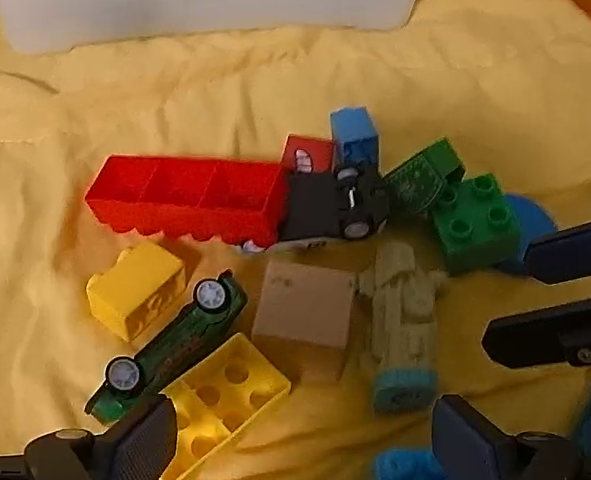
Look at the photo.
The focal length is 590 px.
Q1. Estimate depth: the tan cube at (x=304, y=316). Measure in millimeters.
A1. 184 millimeters, roughly.

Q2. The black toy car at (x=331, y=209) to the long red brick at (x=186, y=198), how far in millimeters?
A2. Approximately 55 millimeters.

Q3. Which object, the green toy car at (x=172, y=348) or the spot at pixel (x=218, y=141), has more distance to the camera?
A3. The farther one is the spot at pixel (x=218, y=141).

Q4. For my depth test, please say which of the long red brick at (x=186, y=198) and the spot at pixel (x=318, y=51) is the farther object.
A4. My answer is the spot at pixel (x=318, y=51).

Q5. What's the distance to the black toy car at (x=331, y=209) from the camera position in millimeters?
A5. It's about 225 millimeters away.

